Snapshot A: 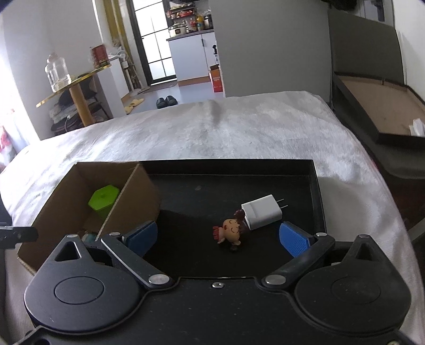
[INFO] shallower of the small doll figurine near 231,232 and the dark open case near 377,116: The small doll figurine
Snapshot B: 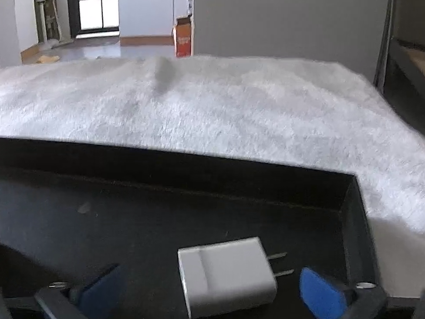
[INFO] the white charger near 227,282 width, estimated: 4 cm
